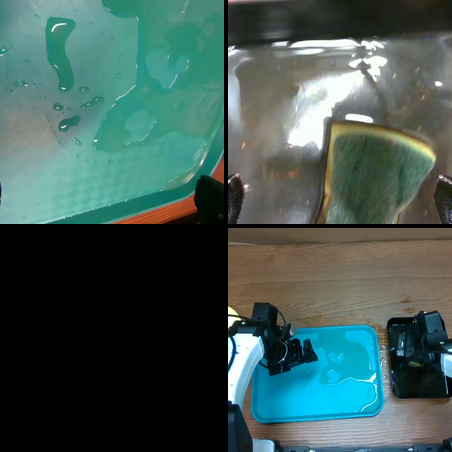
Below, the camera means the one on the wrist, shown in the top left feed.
1. In camera terms, does the TCP go up or down to point at the big puddle @ [199, 68]?
up
2. How should I move, left or right, to get my gripper in line with the big puddle @ [199, 68]?
right
3. Report the distance the big puddle @ [199, 68] lies ahead of the fingertips along the gripper's heading. (Unit: cm) Digits only.
13.4
